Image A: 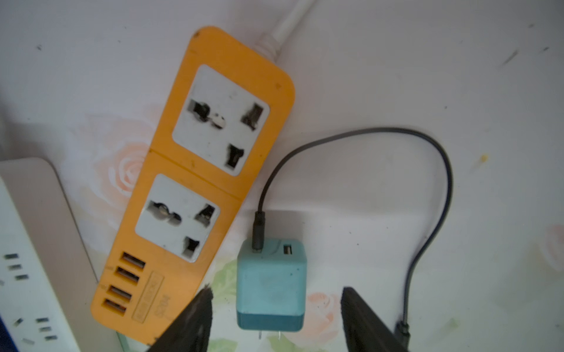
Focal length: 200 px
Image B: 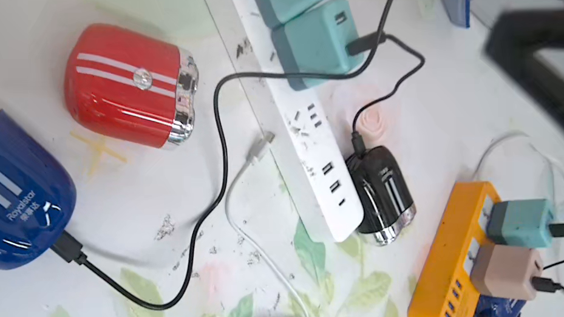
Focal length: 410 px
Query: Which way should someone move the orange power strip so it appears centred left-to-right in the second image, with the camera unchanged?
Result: Left.
